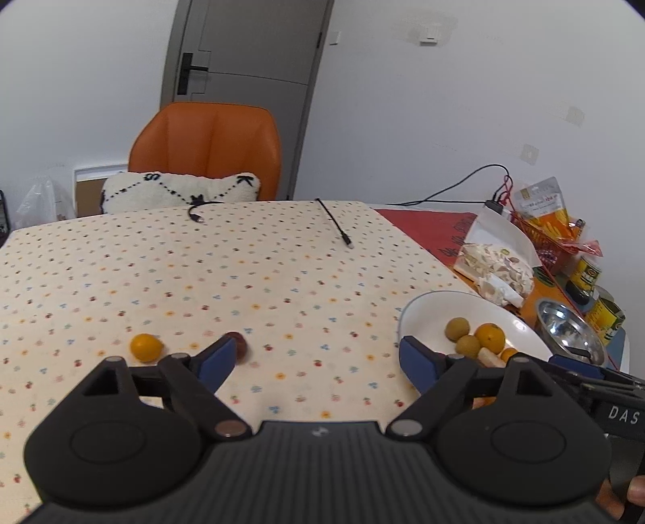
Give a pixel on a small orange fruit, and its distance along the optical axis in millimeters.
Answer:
(145, 346), 204 millimeters

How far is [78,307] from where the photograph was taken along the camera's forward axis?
231mm

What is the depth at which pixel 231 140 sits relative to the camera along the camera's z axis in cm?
81.3

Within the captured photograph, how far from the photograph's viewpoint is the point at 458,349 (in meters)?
0.279

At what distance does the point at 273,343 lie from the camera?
0.865ft

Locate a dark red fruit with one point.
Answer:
(238,343)

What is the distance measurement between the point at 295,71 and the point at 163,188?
1234mm

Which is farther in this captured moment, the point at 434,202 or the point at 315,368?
the point at 434,202

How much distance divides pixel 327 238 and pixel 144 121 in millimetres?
1397

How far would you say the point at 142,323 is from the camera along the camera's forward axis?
9.58 inches

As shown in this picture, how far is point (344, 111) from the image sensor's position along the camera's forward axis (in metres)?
1.371

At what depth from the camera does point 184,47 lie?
1090mm

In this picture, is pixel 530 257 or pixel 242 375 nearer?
pixel 242 375

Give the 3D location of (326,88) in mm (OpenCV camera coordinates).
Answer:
(41, -1020, 1472)

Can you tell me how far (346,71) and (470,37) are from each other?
2.427 feet

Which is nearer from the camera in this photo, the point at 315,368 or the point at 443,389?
the point at 443,389

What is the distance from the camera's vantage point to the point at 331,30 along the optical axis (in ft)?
4.388

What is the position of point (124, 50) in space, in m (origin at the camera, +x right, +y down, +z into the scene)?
(-0.966, -1.083, 0.938)

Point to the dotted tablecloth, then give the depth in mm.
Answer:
[241, 265], 356 mm

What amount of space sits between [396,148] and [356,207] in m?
0.677
